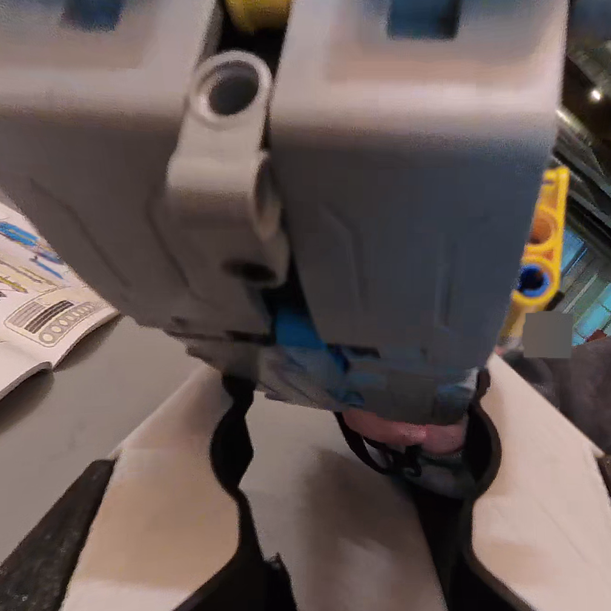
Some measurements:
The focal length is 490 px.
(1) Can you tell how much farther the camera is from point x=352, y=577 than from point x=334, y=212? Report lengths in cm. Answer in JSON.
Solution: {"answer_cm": 18}
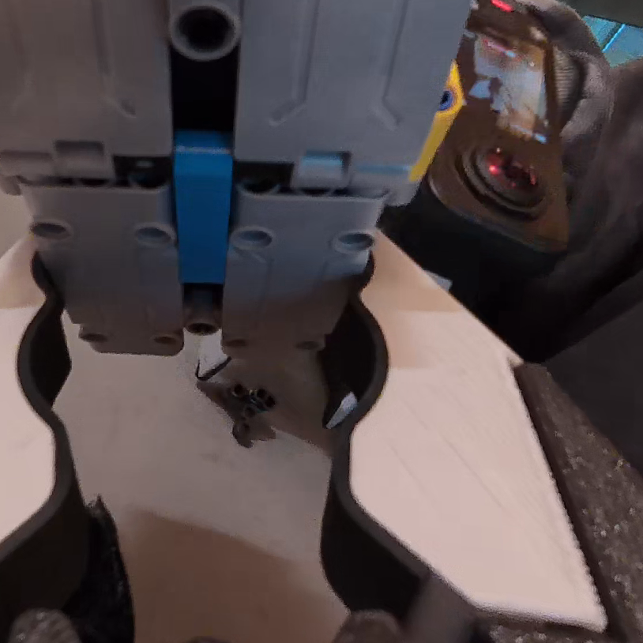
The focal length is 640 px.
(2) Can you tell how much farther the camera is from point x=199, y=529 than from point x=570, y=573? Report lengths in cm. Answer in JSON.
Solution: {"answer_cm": 17}
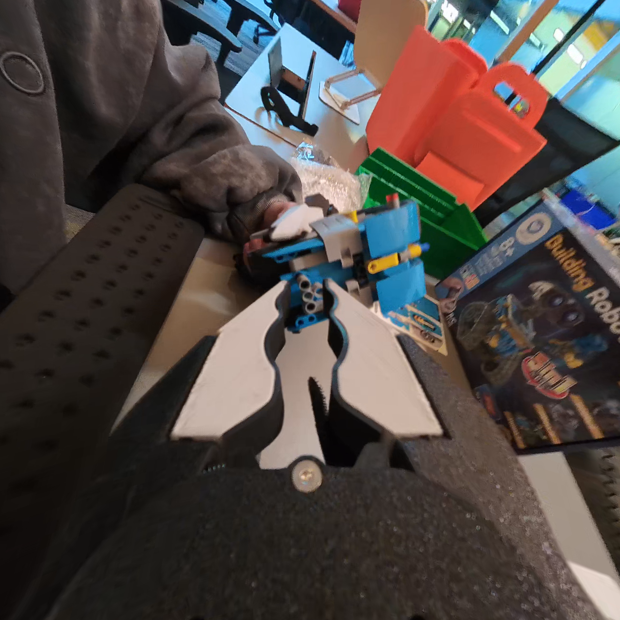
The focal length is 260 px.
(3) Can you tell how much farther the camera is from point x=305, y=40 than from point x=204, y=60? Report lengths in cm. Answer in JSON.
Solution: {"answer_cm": 90}
